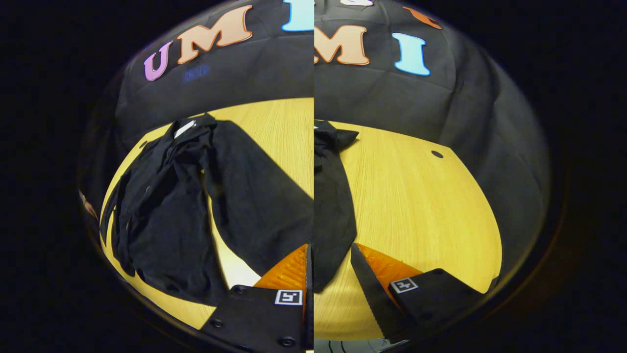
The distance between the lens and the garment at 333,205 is 29.5 centimetres.
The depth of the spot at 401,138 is 54.8 centimetres.
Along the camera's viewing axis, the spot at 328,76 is 56.0 centimetres out.
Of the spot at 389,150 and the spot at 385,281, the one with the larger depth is the spot at 389,150.
